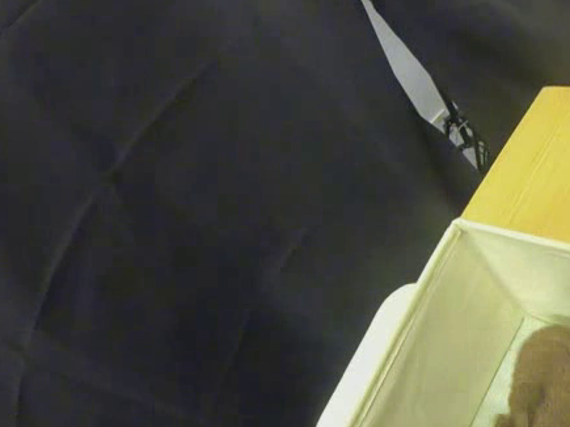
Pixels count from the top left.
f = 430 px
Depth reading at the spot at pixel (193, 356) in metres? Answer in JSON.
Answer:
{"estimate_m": 0.768}
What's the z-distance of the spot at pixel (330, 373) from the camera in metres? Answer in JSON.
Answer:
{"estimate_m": 0.928}
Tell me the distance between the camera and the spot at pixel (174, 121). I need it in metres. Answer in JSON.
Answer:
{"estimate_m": 0.682}
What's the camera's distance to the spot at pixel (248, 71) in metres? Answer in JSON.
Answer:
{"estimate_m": 0.717}
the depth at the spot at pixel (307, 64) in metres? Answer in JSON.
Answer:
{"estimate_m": 0.756}
